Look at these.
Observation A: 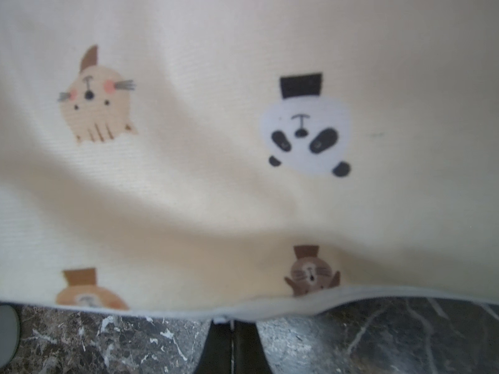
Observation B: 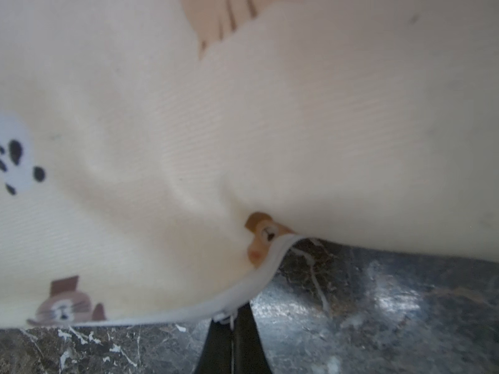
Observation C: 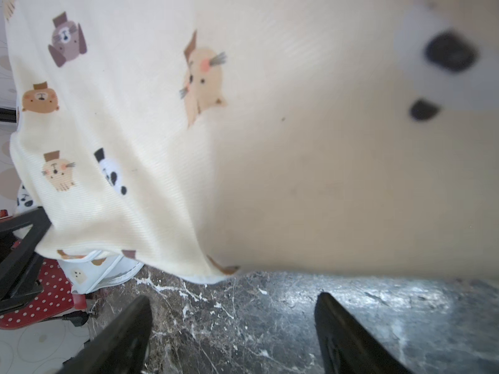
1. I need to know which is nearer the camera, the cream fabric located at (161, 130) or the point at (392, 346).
the cream fabric located at (161, 130)
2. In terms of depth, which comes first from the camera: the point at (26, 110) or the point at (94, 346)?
the point at (94, 346)
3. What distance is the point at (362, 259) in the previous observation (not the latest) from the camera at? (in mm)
122 millimetres
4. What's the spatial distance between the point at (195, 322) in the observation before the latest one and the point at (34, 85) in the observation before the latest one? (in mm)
159 millimetres
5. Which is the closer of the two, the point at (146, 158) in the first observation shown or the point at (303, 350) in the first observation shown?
the point at (146, 158) in the first observation shown
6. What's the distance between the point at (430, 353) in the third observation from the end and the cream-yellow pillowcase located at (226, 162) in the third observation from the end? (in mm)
150 millimetres
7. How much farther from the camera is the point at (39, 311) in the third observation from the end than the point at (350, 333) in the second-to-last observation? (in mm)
102 millimetres
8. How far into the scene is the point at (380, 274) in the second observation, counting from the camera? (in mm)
120 millimetres
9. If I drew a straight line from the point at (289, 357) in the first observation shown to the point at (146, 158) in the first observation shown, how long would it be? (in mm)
150 millimetres
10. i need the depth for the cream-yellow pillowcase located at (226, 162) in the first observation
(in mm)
91 millimetres
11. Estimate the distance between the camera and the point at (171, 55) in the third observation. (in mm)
111 millimetres
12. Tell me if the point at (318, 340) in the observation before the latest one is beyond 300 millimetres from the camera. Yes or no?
no
